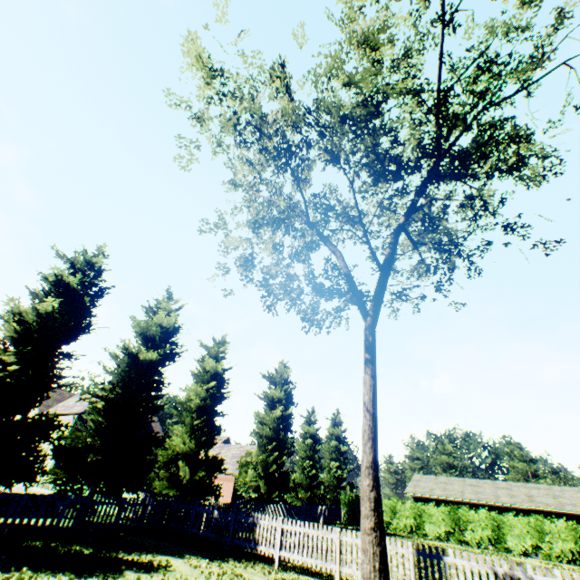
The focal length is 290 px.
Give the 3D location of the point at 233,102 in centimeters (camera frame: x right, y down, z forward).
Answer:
(-178, -587, 909)

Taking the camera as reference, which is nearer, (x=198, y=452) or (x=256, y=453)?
(x=198, y=452)

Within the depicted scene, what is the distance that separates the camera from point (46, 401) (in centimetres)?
4138

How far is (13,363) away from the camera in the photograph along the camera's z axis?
12500 millimetres

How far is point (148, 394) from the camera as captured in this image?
54.2 feet

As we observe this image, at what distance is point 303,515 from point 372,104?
30.4 meters

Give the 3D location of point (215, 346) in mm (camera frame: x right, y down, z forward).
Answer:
(-6026, 4565, 23375)

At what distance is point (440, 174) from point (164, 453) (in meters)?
22.4

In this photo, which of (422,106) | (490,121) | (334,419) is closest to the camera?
(490,121)

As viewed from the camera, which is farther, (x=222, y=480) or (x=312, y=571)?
(x=222, y=480)

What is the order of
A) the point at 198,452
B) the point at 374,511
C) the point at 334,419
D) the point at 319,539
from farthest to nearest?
the point at 334,419 → the point at 198,452 → the point at 319,539 → the point at 374,511

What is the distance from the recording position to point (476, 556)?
1948 centimetres

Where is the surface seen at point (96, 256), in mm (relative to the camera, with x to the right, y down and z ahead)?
(-11019, -1935, 16516)

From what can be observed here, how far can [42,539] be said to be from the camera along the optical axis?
30.7 ft

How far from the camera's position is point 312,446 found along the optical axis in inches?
1265

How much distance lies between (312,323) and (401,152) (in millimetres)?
9430

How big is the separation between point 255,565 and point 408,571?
5.48m

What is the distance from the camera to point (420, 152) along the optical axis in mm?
12484

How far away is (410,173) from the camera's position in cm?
1294

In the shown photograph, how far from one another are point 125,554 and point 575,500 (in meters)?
38.2

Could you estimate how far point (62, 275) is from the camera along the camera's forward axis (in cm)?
1407

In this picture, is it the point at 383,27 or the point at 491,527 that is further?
the point at 491,527

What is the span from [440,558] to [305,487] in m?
25.5
